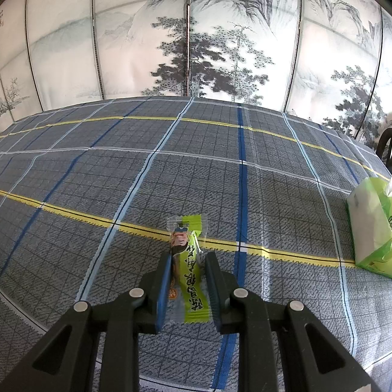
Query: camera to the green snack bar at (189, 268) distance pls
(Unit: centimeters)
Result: Approximately 10.6 centimeters
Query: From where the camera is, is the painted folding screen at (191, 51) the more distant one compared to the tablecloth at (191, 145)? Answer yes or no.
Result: Yes
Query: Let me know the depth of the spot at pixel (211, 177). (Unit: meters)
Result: Approximately 0.191 meters
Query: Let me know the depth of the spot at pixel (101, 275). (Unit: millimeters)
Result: Approximately 113 millimeters
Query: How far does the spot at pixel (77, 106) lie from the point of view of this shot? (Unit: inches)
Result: Approximately 16.0 inches
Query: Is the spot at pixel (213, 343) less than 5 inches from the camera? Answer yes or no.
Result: Yes
